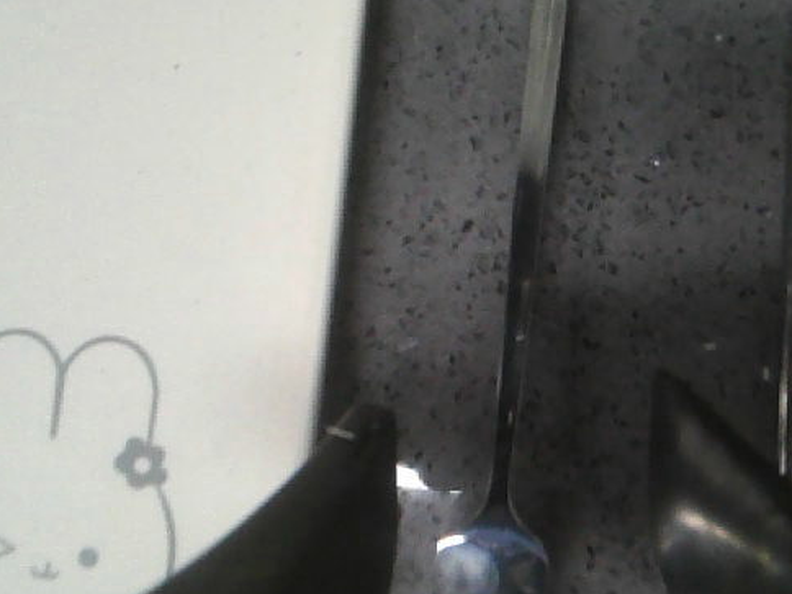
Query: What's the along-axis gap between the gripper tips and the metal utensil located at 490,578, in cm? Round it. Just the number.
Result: 4
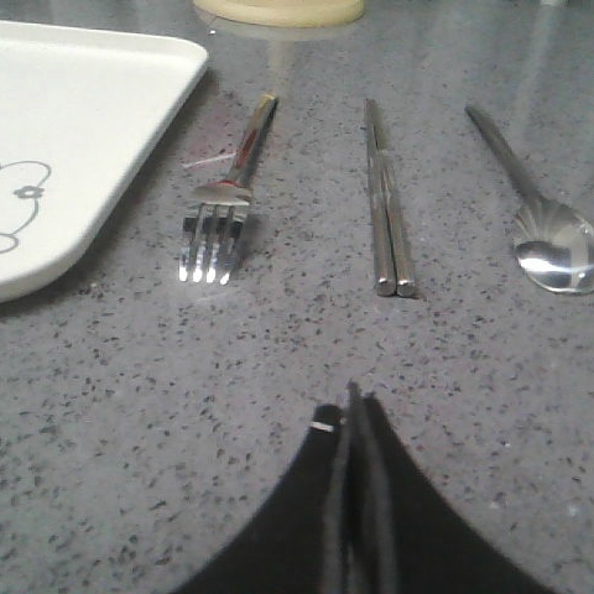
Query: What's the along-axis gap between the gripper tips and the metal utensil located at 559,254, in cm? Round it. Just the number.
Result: 14
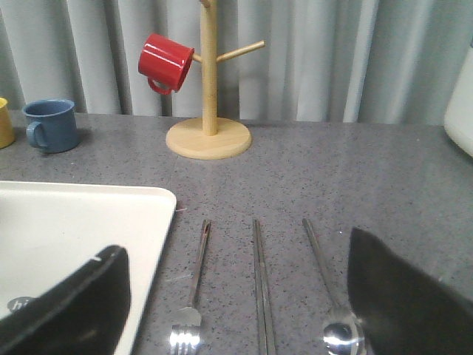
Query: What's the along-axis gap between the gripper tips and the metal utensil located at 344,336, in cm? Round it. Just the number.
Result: 15
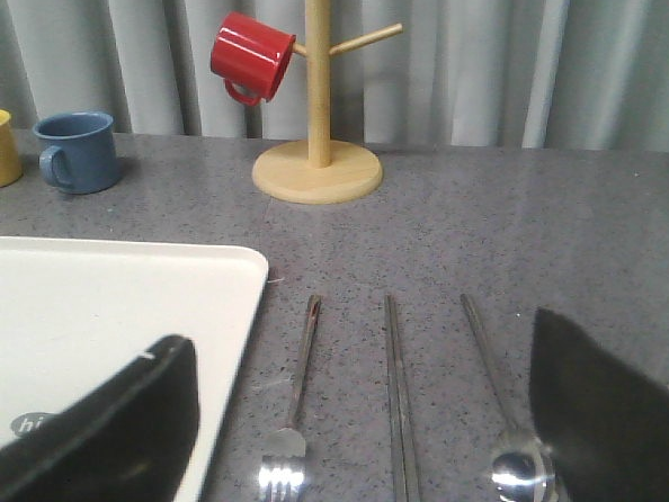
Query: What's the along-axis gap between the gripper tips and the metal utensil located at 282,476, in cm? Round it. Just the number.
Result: 14
